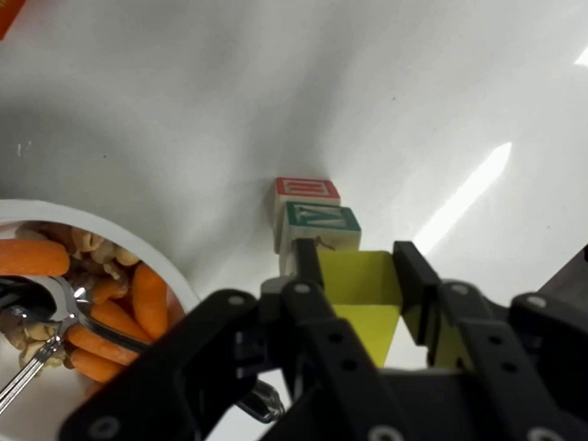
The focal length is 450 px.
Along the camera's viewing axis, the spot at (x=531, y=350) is 11.9cm out.
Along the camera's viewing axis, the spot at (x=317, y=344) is 9.5cm out.
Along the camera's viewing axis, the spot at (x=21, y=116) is 21.3cm out.
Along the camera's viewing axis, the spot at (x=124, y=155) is 22.4cm out.
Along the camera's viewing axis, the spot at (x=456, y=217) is 24.9cm out.
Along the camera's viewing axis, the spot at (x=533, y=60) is 22.3cm out.
